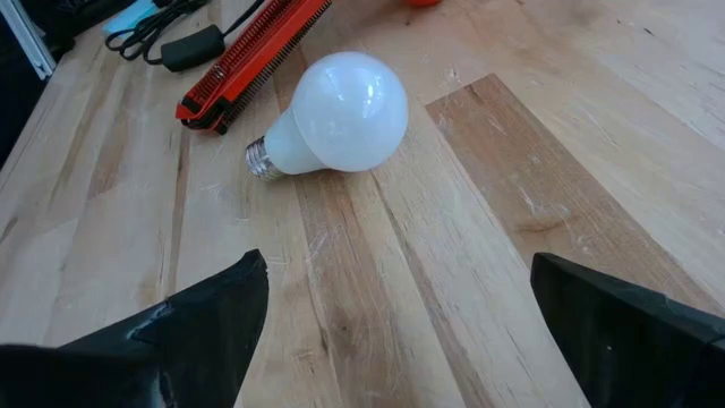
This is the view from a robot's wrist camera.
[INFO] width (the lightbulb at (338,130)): 5.1 cm
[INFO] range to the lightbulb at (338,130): 16.4 cm
